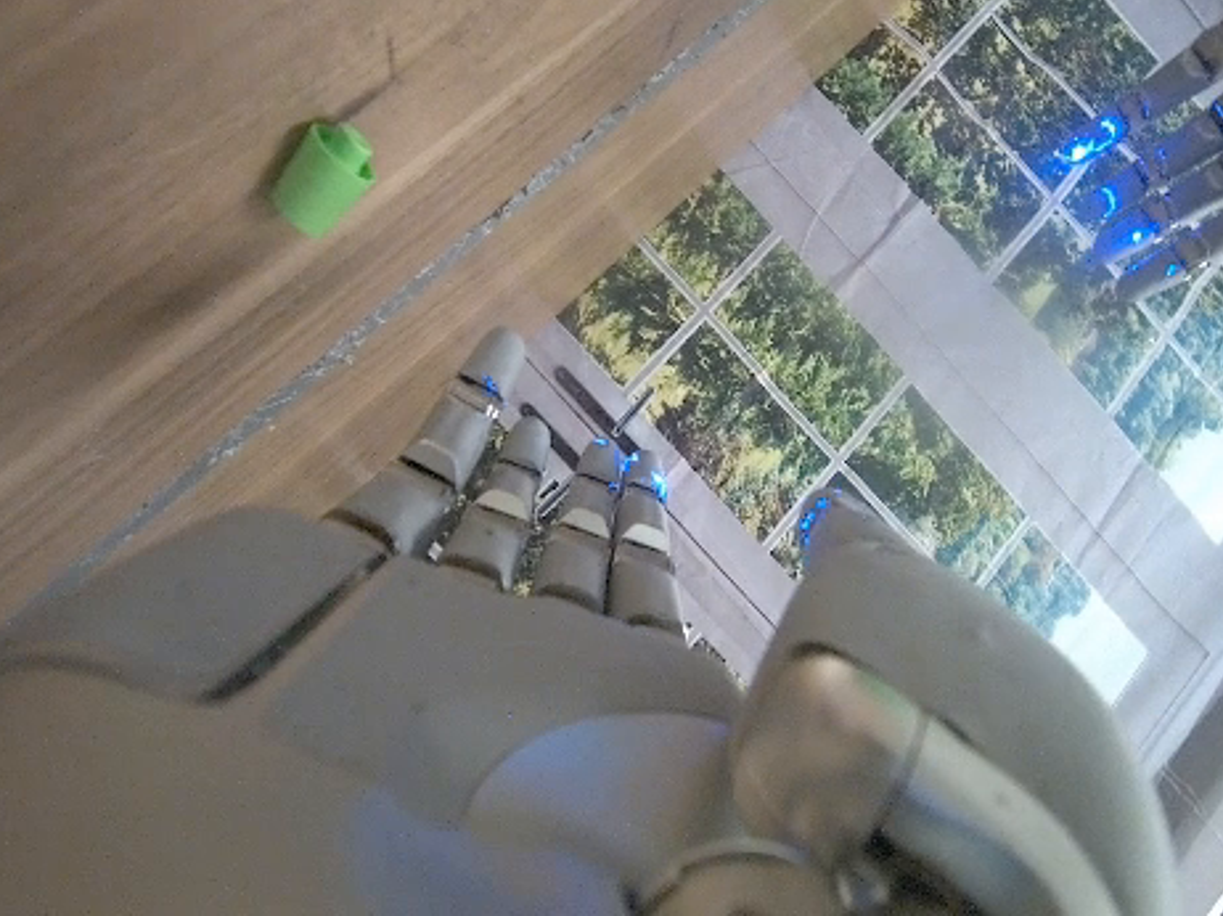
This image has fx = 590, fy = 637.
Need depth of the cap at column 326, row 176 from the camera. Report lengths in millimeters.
164

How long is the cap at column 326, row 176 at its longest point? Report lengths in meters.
0.030

